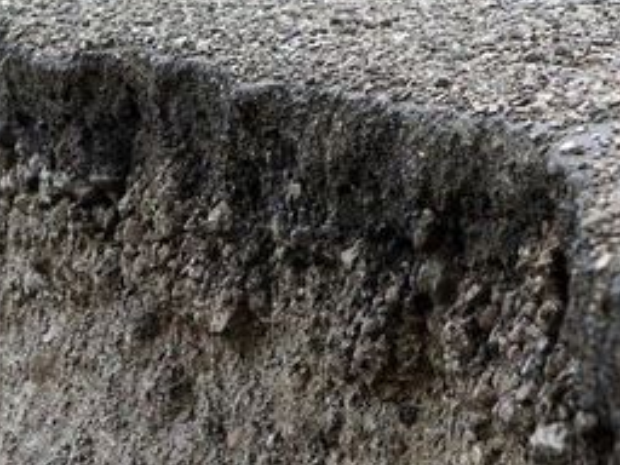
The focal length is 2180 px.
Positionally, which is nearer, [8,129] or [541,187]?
[541,187]

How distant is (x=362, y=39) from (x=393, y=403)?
0.71 meters

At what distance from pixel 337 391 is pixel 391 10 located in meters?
0.82

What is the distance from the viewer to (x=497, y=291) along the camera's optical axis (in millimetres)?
3525

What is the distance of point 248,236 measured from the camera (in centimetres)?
410

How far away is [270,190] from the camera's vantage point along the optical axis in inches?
158

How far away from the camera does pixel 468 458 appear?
3.61 m

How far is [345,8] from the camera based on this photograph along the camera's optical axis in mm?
4358

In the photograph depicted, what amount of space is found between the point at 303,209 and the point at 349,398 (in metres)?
0.35

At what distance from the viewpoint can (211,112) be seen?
411cm

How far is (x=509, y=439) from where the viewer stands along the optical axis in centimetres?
347

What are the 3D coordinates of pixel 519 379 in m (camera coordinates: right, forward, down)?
(0.33, 3.42, 0.23)

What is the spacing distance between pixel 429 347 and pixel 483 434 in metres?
0.23

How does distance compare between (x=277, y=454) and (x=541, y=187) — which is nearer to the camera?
(x=541, y=187)

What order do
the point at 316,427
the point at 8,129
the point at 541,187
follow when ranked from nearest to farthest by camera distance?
1. the point at 541,187
2. the point at 316,427
3. the point at 8,129

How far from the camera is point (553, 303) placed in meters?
3.32

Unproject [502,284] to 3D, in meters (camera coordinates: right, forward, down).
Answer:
(0.31, 3.51, 0.08)

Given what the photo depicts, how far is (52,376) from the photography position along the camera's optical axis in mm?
4676

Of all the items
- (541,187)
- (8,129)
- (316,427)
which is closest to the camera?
(541,187)

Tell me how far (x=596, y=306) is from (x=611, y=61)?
942 millimetres

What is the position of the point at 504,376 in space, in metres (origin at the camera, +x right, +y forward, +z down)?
(0.31, 3.49, 0.23)

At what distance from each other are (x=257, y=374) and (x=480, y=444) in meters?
0.70

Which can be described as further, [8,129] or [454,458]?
[8,129]
